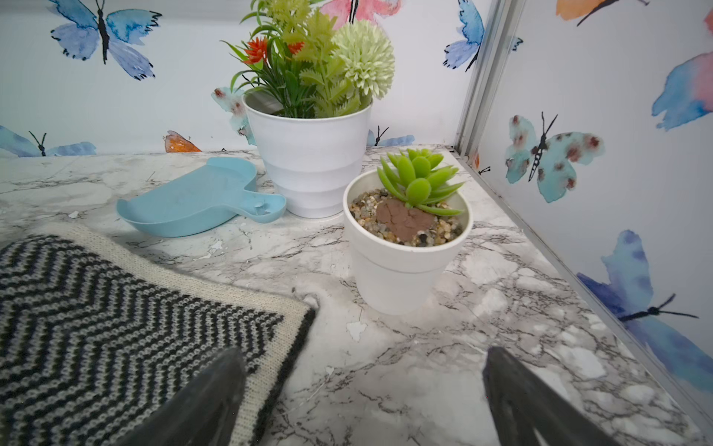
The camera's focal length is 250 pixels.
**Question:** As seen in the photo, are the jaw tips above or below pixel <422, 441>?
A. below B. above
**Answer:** B

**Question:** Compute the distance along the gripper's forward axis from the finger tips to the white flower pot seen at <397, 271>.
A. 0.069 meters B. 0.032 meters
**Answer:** A

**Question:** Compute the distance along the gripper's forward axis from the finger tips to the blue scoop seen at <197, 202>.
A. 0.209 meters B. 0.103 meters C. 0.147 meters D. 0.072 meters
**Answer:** A

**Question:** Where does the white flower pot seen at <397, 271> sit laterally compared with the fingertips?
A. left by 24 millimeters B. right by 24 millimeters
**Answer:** B

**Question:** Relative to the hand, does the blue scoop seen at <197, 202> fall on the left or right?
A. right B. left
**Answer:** B

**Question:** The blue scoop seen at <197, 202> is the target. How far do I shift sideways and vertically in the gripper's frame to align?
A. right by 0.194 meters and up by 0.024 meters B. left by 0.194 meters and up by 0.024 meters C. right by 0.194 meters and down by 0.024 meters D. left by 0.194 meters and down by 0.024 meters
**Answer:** D

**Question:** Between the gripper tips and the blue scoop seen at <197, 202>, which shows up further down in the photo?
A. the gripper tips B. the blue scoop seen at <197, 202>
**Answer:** A

